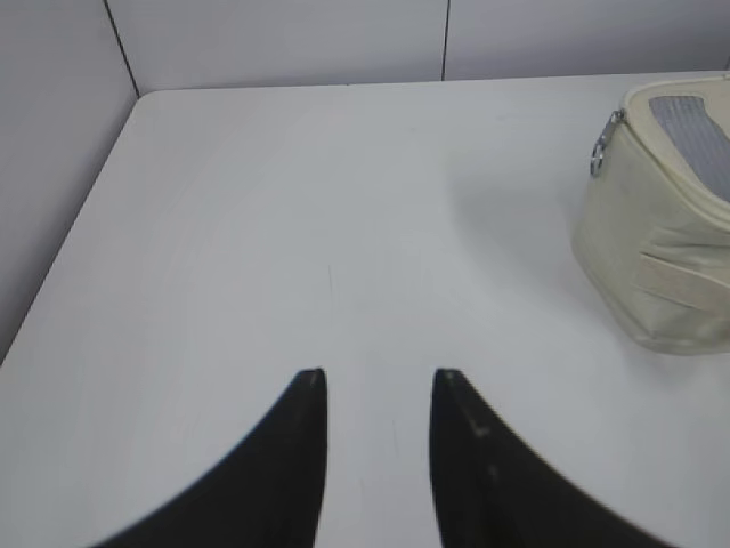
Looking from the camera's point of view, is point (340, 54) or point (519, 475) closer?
point (519, 475)

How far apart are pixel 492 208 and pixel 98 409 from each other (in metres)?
0.375

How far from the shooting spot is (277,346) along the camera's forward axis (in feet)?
1.419

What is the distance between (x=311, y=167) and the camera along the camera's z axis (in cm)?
60.0

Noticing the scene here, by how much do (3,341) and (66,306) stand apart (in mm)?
61

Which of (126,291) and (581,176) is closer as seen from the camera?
(126,291)

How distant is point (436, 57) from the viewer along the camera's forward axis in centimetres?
73.2

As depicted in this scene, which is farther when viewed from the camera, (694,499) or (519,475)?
(694,499)

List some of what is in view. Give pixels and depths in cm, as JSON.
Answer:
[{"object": "bag", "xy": [662, 228], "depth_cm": 34.7}]

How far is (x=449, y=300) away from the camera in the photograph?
0.461 meters

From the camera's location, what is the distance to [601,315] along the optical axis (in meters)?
0.446

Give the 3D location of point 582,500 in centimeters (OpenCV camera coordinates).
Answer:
(2.8, 3.2, 7.3)

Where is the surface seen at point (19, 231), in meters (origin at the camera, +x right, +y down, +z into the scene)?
(-0.300, -0.021, 0.493)

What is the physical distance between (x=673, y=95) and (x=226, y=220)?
0.384m

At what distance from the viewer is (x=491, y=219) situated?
0.530 metres

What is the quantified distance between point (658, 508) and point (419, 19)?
0.577m

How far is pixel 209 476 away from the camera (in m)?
0.077

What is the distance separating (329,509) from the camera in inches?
13.58
